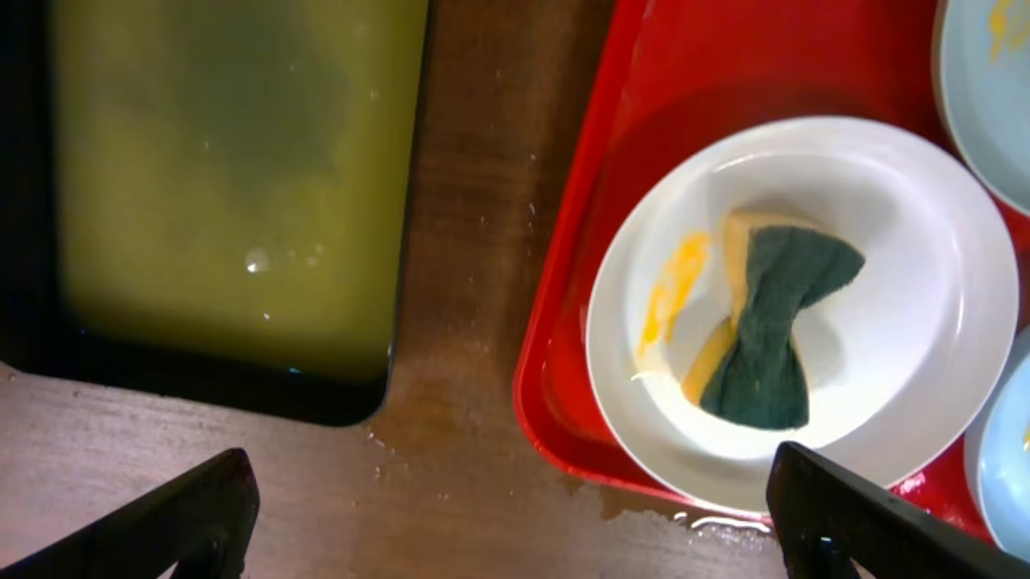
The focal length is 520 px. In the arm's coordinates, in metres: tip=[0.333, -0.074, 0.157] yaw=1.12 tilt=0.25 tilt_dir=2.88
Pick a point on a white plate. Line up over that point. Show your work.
White plate: pixel (906, 336)
Going straight down, the gripper lands at: (531, 287)
Gap right in the image ≈ 0.183 m
Gap up in the image ≈ -0.019 m
Image right, in the arm's axes = (cos(yaw), sin(yaw)) = (cos(1.12), sin(1.12)) = (0.436, 0.900)
Image up, in the arm's axes = (-sin(yaw), cos(yaw)) = (-0.900, 0.436)
Move = gap right × image right + gap up × image up = 0.183 × (0.436, 0.900) + (-0.019) × (-0.900, 0.436) = (0.097, 0.156) m
New position = tip + move = (0.333, -0.074) + (0.097, 0.156) = (0.430, 0.082) m
Length of the move = √(0.097² + 0.156²) = 0.184 m
Lined up before the move (within 0.02 m)? 0.184 ≥ 0.02, so no
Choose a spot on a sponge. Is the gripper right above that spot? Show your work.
Sponge: pixel (792, 264)
Going straight down, the gripper lands at: (531, 287)
Gap right in the image ≈ 0.107 m
Gap up in the image ≈ 0.020 m
Image right, in the arm's axes = (cos(yaw), sin(yaw)) = (cos(1.12), sin(1.12)) = (0.436, 0.900)
Image up, in the arm's axes = (-sin(yaw), cos(yaw)) = (-0.900, 0.436)
Move = gap right × image right + gap up × image up = 0.107 × (0.436, 0.900) + 0.020 × (-0.900, 0.436) = (0.029, 0.105) m
New position = tip + move = (0.333, -0.074) + (0.029, 0.105) = (0.362, 0.031) m
Length of the move = √(0.029² + 0.105²) = 0.109 m
Lined up (within 0.02 m)? 0.109 ≥ 0.02, so no
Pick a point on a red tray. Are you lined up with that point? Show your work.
Red tray: pixel (716, 65)
Going straight down, the gripper lands at: (531, 287)
Gap right in the image ≈ 0.080 m
Gap up in the image ≈ 0.103 m
Image right, in the arm's axes = (cos(yaw), sin(yaw)) = (cos(1.12), sin(1.12)) = (0.436, 0.900)
Image up, in the arm's axes = (-sin(yaw), cos(yaw)) = (-0.900, 0.436)
Move = gap right × image right + gap up × image up = 0.080 × (0.436, 0.900) + 0.103 × (-0.900, 0.436) = (-0.058, 0.117) m
New position = tip + move = (0.333, -0.074) + (-0.058, 0.117) = (0.275, 0.043) m
Length of the move = √((-0.058)² + 0.117²) = 0.131 m
Lined up (within 0.02 m)? 0.131 ≥ 0.02, so no
